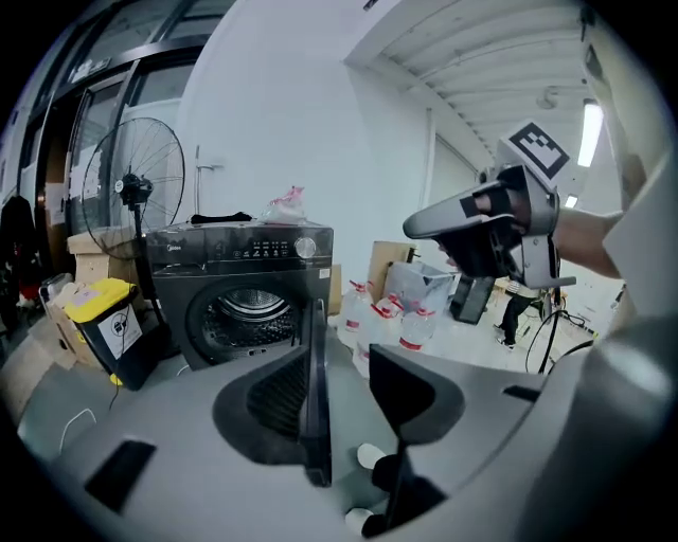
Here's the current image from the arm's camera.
Q1. Next: pixel <311, 291> or pixel <334, 162>, which is closer to the camera? Reply in plain English.
A1. Of pixel <311, 291> and pixel <334, 162>, nearest the camera position is pixel <311, 291>.

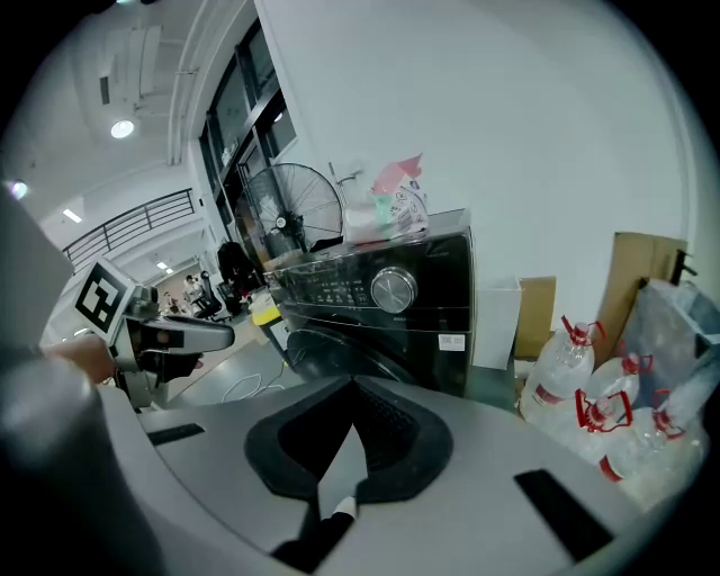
Q2. Next: pixel <433, 249> or pixel <262, 161>, which is closer to the camera? Reply in plain English.
A2. Of pixel <433, 249> and pixel <262, 161>, nearest the camera position is pixel <433, 249>.

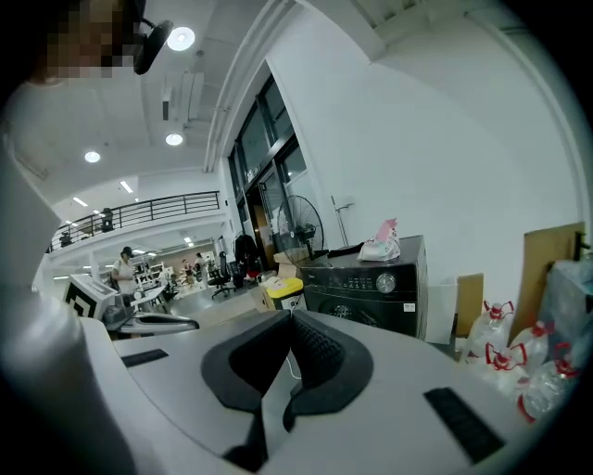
Q3. Next: pixel <373, 123> or pixel <286, 119>, which is closer to the camera? Reply in plain English.
A3. Of pixel <373, 123> and pixel <286, 119>, nearest the camera position is pixel <373, 123>.

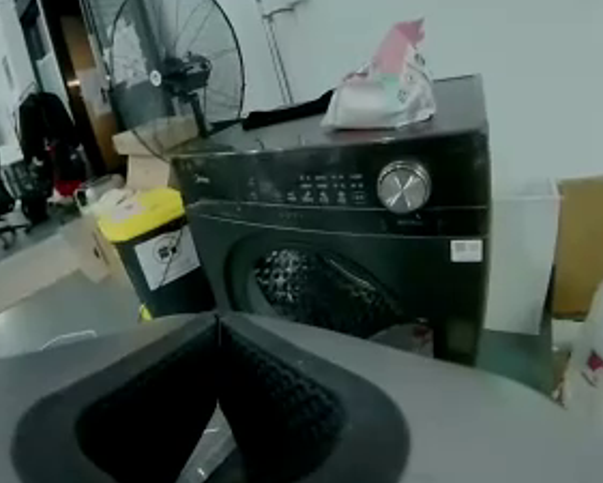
Q4. Next: pixel <52, 207> or pixel <310, 69>, which is closer to the camera? Reply in plain English.
A4. Of pixel <52, 207> and pixel <310, 69>, nearest the camera position is pixel <310, 69>.

